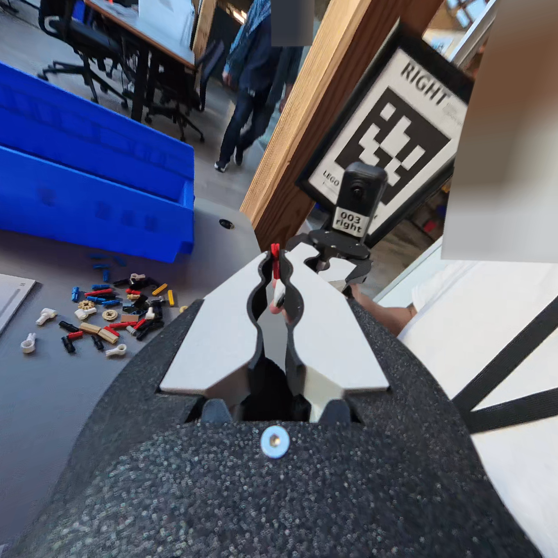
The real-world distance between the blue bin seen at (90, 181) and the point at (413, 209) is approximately 54.0 cm.
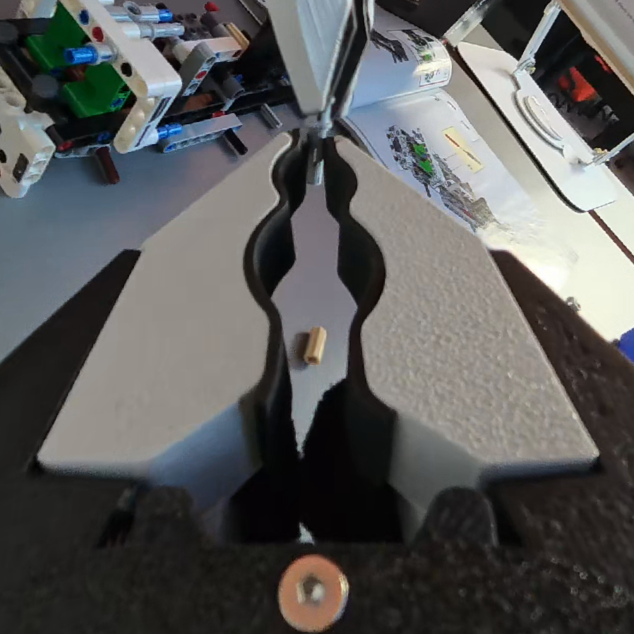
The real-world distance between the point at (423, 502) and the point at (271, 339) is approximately 2.8 cm.
